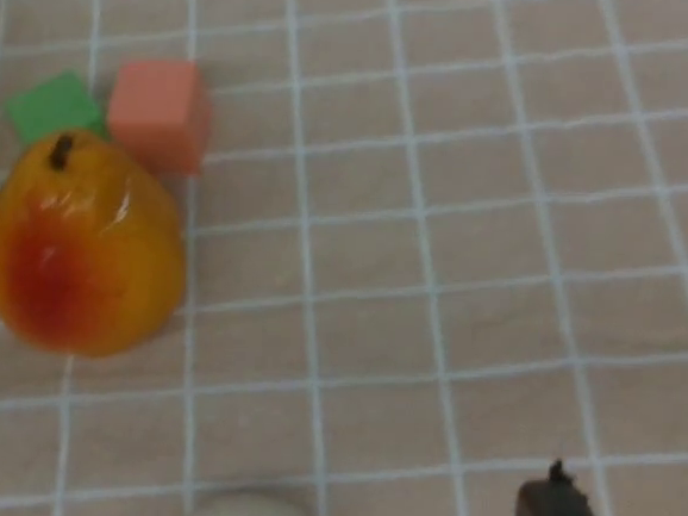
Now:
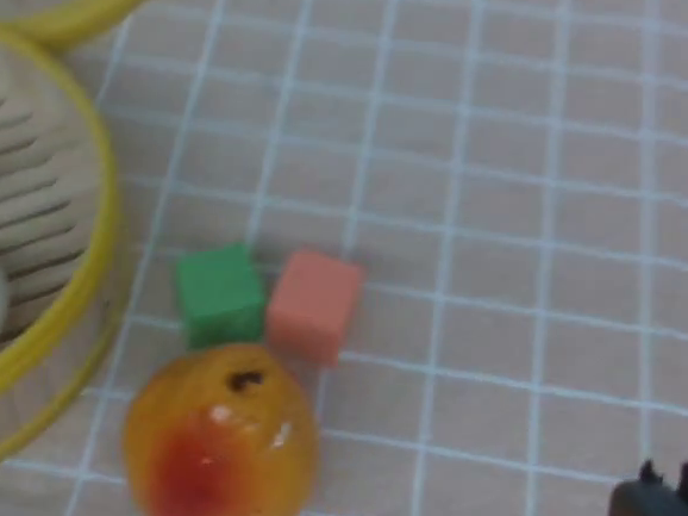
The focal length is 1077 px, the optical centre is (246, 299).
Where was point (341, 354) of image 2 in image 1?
[204, 159]
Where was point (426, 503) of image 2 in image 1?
[317, 269]
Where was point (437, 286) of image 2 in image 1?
[290, 75]
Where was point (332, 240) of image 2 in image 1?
[177, 60]
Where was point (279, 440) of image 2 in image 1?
[122, 213]
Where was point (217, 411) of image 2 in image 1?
[48, 200]
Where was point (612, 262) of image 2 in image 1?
[462, 10]
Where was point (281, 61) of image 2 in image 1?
out of view
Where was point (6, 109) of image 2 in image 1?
out of view
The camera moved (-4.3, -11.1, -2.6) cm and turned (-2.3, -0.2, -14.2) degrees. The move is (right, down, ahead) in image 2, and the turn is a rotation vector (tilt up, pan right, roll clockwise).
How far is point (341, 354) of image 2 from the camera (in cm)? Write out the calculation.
In image 1: (204, 159)
Lens distortion: small
With the camera's turn undone = (204, 159) rotated by (2.3, 0.2, 14.2) degrees = (249, 110)
Shift in y = 110 - 354 = -244 px
Pixels from centre = 110 - 299 = -189 px
Depth = (focal length · move down - pixels from centre · move ahead) / shift = (1077 · (-11.1) - (-189) · (-2.6)) / (-244) = (-11954.7 - 491.4) / (-244) = -12446.1 / (-244) = 51.0 cm
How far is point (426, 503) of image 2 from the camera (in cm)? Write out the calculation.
In image 1: (317, 269)
Lens distortion: small
With the camera's turn undone = (317, 269) rotated by (2.3, 0.2, 14.2) degrees = (331, 245)
Shift in y = 245 - 503 = -258 px
Pixels from centre = 245 - 299 = -54 px
Depth = (focal length · move down - pixels from centre · move ahead) / shift = (1077 · (-11.1) - (-54) · (-2.6)) / (-258) = (-11954.7 - 140.4) / (-258) = -12095.1 / (-258) = 46.9 cm
